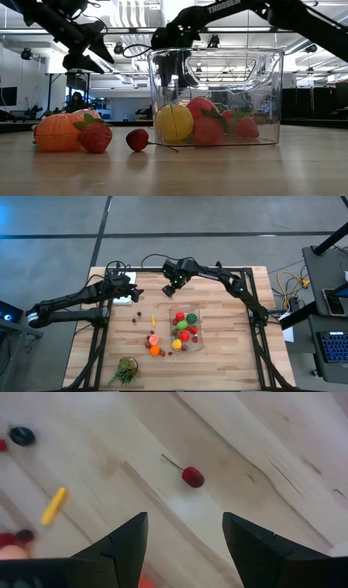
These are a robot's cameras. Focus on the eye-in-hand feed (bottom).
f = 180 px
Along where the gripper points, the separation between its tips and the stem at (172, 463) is 10.2 cm.
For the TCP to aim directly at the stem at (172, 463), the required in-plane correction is 1.2 cm to the left and 1.2 cm up.
